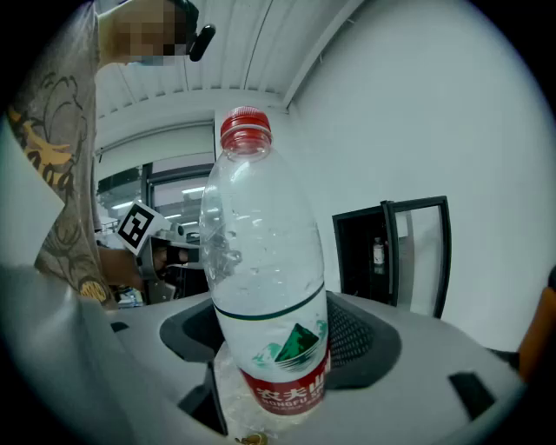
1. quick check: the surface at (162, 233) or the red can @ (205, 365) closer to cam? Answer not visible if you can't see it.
not visible
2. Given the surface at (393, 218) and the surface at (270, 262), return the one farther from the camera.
the surface at (393, 218)
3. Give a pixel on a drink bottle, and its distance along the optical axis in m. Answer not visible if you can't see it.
(261, 261), 0.07 m
